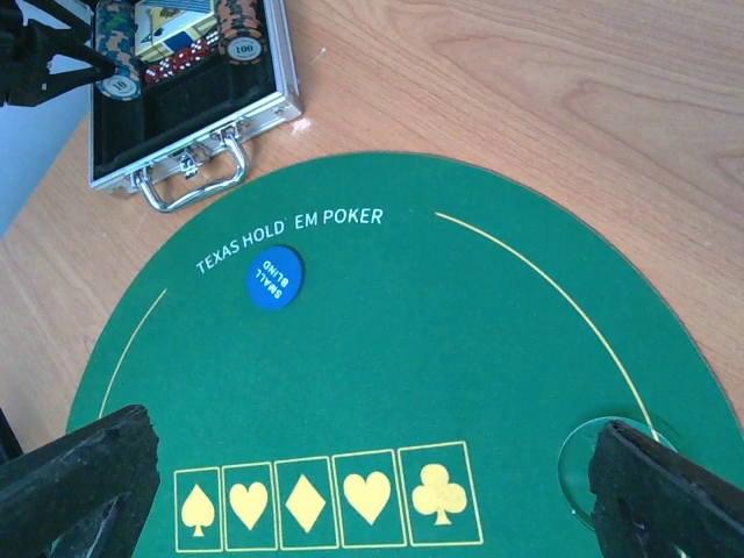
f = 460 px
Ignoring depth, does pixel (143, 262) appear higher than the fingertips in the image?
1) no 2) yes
2) yes

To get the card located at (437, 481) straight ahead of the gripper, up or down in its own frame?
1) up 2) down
2) down

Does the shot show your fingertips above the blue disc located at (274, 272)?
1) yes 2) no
2) no

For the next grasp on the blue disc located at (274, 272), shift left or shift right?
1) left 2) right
1) left

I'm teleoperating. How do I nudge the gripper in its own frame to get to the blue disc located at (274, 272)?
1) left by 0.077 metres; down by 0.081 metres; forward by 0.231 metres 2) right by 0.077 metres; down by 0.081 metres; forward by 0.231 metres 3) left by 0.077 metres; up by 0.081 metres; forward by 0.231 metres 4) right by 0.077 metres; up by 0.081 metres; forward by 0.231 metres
1) left by 0.077 metres; down by 0.081 metres; forward by 0.231 metres

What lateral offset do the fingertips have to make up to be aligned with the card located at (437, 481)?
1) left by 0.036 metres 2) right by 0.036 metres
2) right by 0.036 metres

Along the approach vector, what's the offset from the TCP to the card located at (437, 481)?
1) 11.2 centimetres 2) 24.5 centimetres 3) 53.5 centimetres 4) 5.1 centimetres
1) 11.2 centimetres

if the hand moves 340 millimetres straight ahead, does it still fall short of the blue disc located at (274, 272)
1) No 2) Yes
1) No

